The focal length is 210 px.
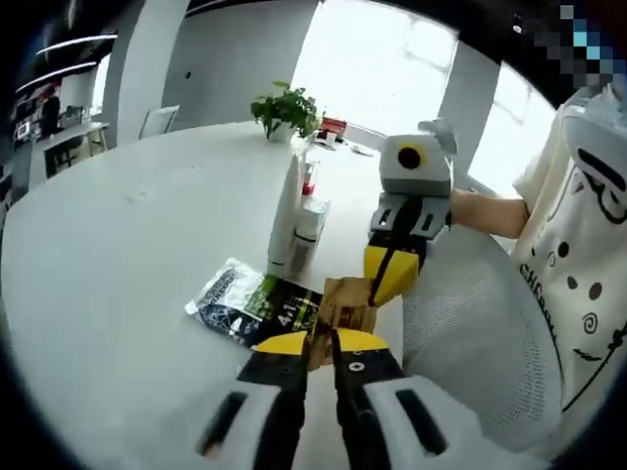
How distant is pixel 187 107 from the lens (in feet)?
7.764

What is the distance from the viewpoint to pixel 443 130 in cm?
16.3

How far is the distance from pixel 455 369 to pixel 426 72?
9.250 ft

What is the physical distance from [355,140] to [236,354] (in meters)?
2.529

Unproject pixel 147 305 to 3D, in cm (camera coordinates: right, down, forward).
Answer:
(-20.9, 8.8, 19.7)

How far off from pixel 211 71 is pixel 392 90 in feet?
8.012

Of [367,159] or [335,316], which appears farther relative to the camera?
[367,159]

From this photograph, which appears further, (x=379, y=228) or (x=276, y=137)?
(x=276, y=137)

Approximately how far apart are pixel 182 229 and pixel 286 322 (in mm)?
246

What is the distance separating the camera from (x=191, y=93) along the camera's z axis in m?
2.245

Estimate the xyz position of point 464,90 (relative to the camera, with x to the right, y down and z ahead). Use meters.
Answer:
(1.802, -1.742, 1.607)

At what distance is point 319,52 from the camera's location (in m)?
1.873

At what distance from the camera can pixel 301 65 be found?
199.7cm

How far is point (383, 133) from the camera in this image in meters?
2.227

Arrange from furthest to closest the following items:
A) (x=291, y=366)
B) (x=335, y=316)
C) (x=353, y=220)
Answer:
(x=353, y=220)
(x=335, y=316)
(x=291, y=366)

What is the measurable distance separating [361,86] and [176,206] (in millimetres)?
2491

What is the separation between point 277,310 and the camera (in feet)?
0.834

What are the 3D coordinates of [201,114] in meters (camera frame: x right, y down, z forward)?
(-1.649, -1.741, 2.421)

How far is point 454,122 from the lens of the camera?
73.44 inches

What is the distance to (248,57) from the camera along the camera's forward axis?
6.411 ft

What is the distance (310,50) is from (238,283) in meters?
2.816

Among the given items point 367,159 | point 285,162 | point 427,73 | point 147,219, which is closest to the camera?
point 147,219

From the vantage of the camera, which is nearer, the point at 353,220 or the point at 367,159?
the point at 353,220
